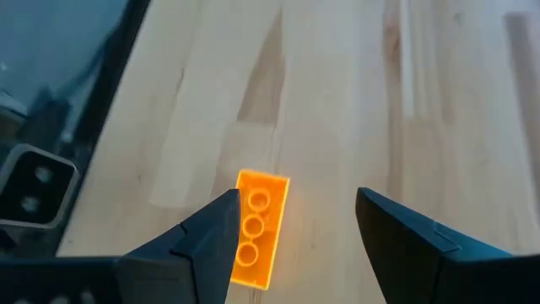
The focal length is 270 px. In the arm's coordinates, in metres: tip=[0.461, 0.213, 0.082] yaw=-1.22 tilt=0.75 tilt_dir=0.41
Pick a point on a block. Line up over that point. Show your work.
Block: at (256, 239)
Spot straight below the gripper: (297, 226)
Gap right in the picture ≈ -0.025 m
Gap up in the picture ≈ -0.010 m
Picture right, in the arm's axes = (cos(yaw), sin(yaw)) = (cos(-1.22), sin(-1.22)) = (0.344, -0.939)
Picture up, in the arm's axes = (-sin(yaw), cos(yaw)) = (0.939, 0.344)
Move = gap right × picture right + gap up × picture up = -0.025 × (0.344, -0.939) + (-0.010) × (0.939, 0.344) = (-0.018, 0.020) m
New position = tip + move = (0.461, 0.213) + (-0.018, 0.020) = (0.443, 0.233) m
Length of the move = √((-0.018)² + 0.020²) = 0.027 m
Lined up before the move (within 0.02 m)? 0.027 ≥ 0.02, so no
